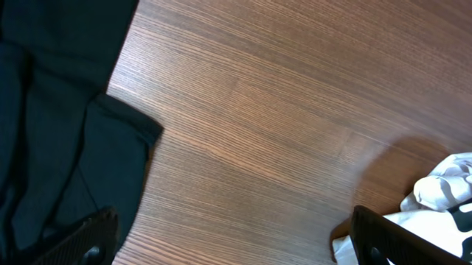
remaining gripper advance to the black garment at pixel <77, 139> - 6.2 inches
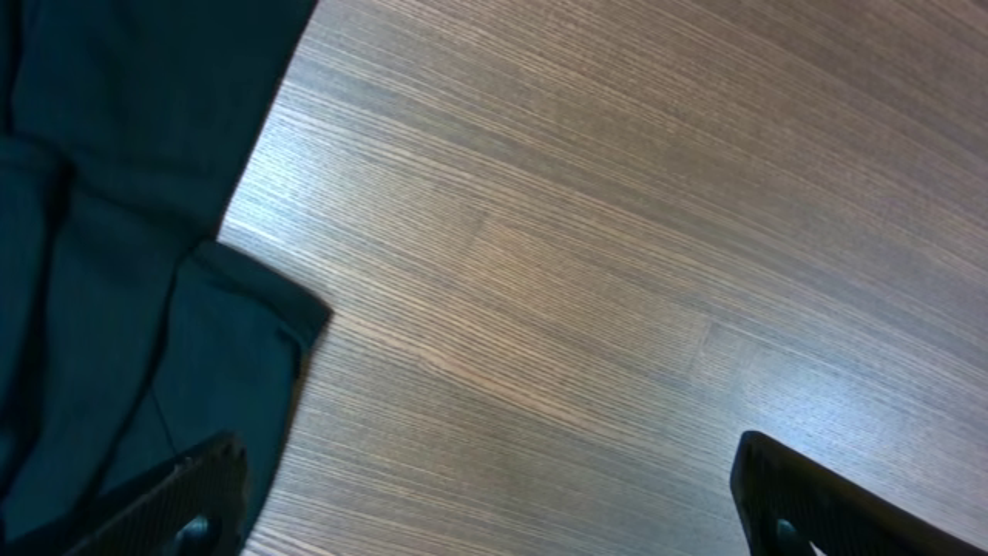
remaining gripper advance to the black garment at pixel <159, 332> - 6.0 inches
